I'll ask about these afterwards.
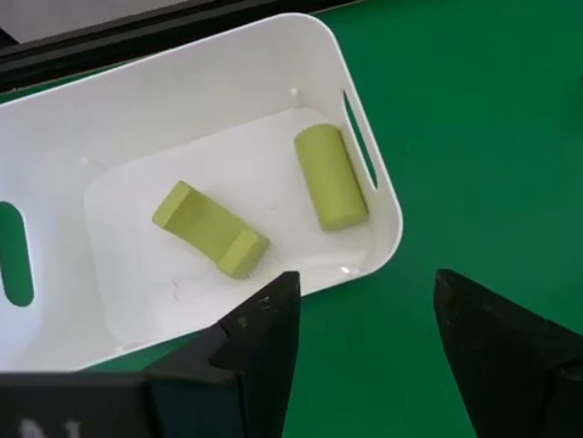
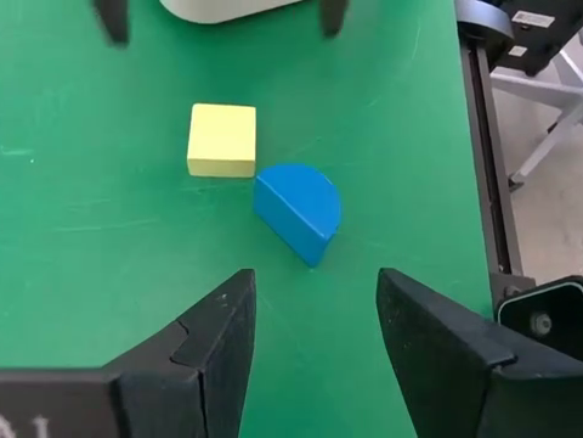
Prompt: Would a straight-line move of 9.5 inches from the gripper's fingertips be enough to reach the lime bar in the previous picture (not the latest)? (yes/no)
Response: yes

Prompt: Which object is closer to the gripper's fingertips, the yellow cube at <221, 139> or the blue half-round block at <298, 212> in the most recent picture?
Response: the blue half-round block

